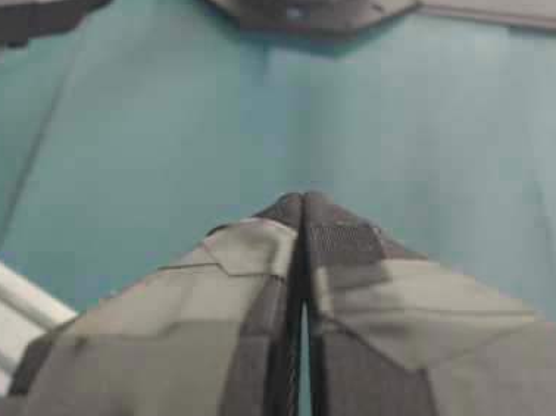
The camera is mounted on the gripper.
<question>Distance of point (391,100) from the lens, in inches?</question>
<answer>26.7 inches</answer>
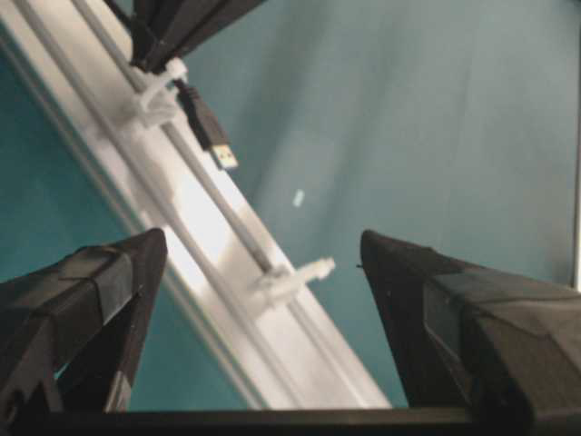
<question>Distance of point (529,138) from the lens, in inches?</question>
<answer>20.2 inches</answer>
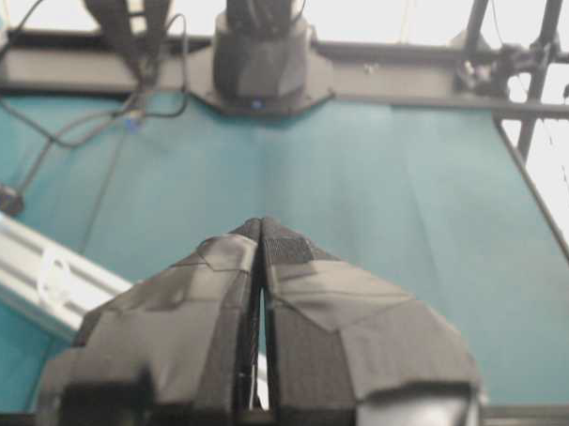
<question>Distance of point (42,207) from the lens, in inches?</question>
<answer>23.6 inches</answer>
